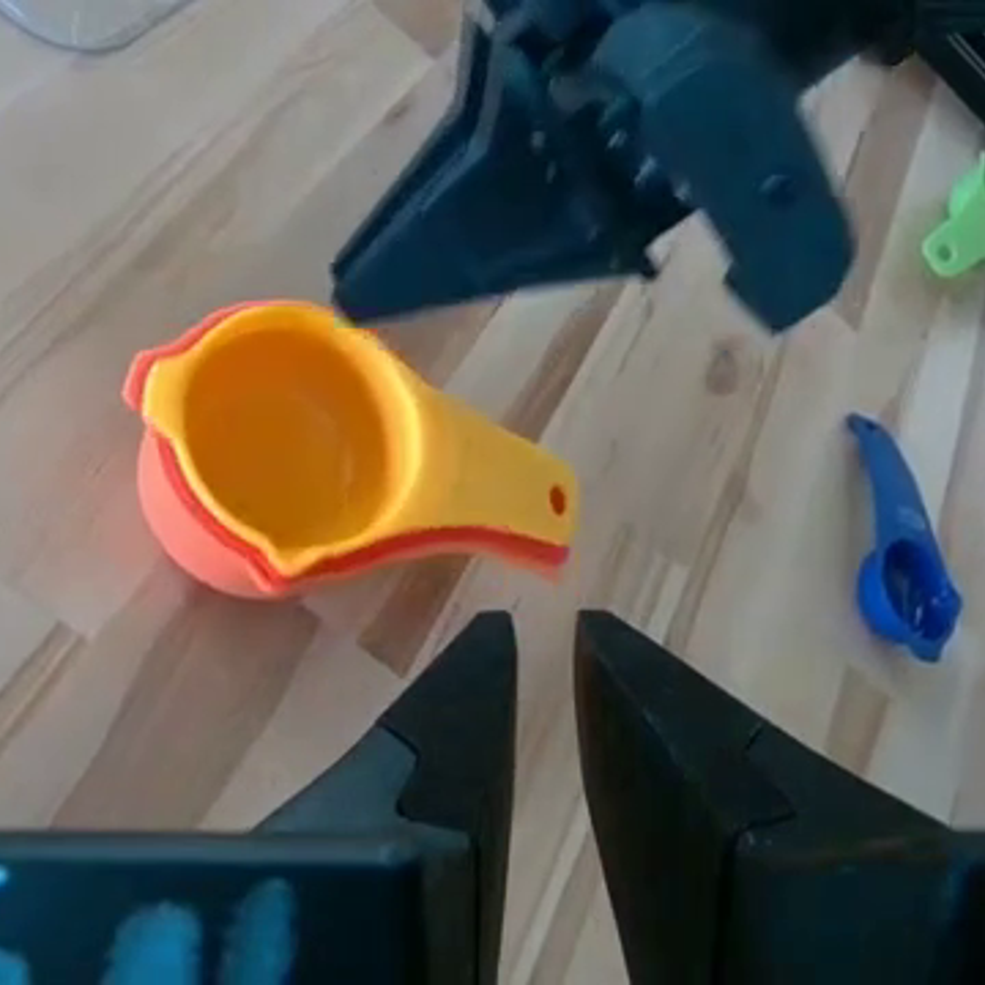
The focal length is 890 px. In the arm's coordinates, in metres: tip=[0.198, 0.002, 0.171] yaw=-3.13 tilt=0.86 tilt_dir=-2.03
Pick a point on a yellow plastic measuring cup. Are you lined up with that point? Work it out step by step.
Yellow plastic measuring cup: pixel (307, 441)
Going straight down, the gripper lands at: (210, 781)
Gap right in the image ≈ 0.012 m
Gap up in the image ≈ 0.099 m
Image right, in the arm's axes = (cos(yaw), sin(yaw)) = (cos(-3.13), sin(-3.13)) = (-1.000, -0.012)
Image up, in the arm's axes = (-sin(yaw), cos(yaw)) = (0.012, -1.000)
Move = gap right × image right + gap up × image up = 0.012 × (-1.000, -0.012) + 0.099 × (0.012, -1.000) = (-0.011, -0.099) m
Goal = tip + move = (0.198, 0.002) + (-0.011, -0.099) = (0.187, -0.097) m
Distance to move = √((-0.011)² + (-0.099)²) = 0.100 m
Lined up (within 0.02 m)? 0.100 ≥ 0.02, so no
